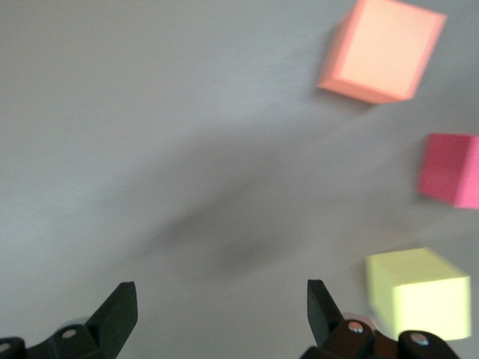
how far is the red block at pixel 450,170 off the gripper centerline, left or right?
Right by 19.4 centimetres.

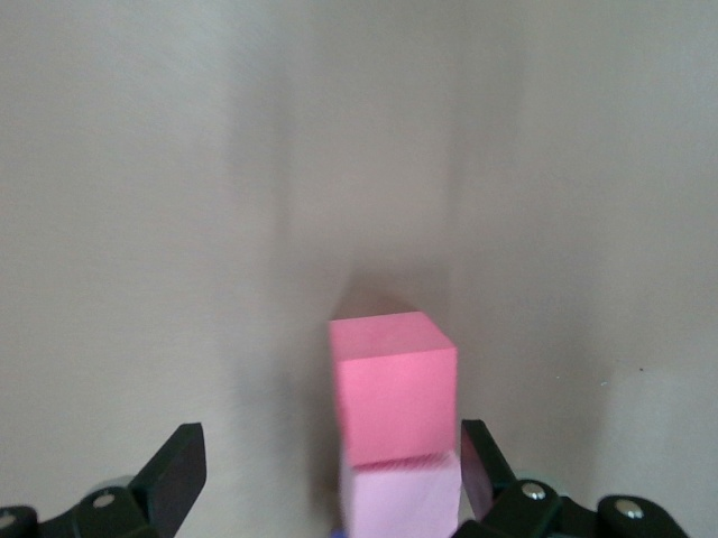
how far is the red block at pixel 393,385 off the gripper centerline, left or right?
Right by 2.6 centimetres.

